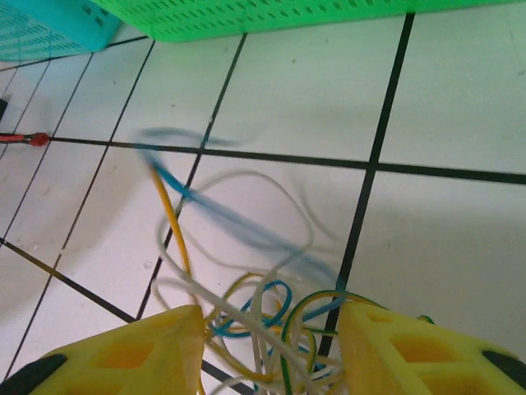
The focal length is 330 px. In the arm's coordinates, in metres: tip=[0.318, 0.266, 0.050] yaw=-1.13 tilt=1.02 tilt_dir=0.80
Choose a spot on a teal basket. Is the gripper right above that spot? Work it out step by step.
Teal basket: pixel (39, 29)
Spot straight below the gripper: (315, 329)
Gap right in the picture ≈ -0.211 m
Gap up in the picture ≈ 0.249 m
Picture right, in the arm's axes = (cos(yaw), sin(yaw)) = (cos(-1.13), sin(-1.13)) = (0.427, -0.904)
Picture up, in the arm's axes = (-sin(yaw), cos(yaw)) = (0.904, 0.427)
Move = gap right × picture right + gap up × picture up = -0.211 × (0.427, -0.904) + 0.249 × (0.904, 0.427) = (0.135, 0.297) m
Goal = tip + move = (0.318, 0.266) + (0.135, 0.297) = (0.453, 0.563) m
Distance to move = √(0.135² + 0.297²) = 0.326 m
Lined up (within 0.02 m)? 0.326 ≥ 0.02, so no
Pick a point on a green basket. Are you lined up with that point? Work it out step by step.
Green basket: pixel (165, 20)
Spot straight below the gripper: (315, 329)
Gap right in the picture ≈ -0.074 m
Gap up in the picture ≈ 0.188 m
Picture right, in the arm's axes = (cos(yaw), sin(yaw)) = (cos(-1.13), sin(-1.13)) = (0.427, -0.904)
Picture up, in the arm's axes = (-sin(yaw), cos(yaw)) = (0.904, 0.427)
Move = gap right × picture right + gap up × picture up = -0.074 × (0.427, -0.904) + 0.188 × (0.904, 0.427) = (0.138, 0.147) m
Goal = tip + move = (0.318, 0.266) + (0.138, 0.147) = (0.456, 0.413) m
Distance to move = √(0.138² + 0.147²) = 0.202 m
Lined up (within 0.02 m)? 0.202 ≥ 0.02, so no
